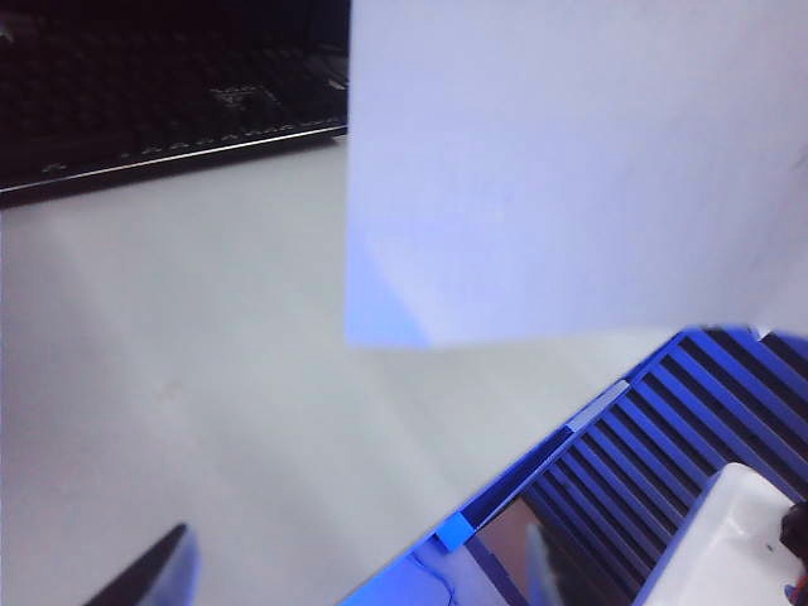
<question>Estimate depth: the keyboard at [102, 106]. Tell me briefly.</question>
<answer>423 mm.</answer>
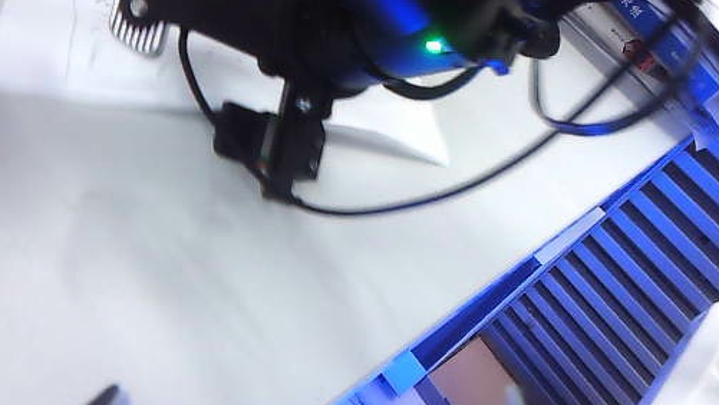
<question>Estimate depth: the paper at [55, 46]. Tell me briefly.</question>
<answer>380 mm.</answer>
